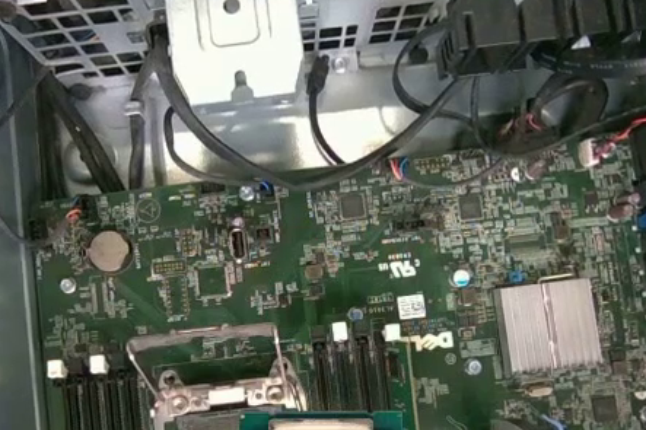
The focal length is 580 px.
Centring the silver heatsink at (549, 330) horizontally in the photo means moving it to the left.
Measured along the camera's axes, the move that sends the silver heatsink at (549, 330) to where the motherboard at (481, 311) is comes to 29 millimetres to the left, 8 millimetres up and 10 millimetres forward.
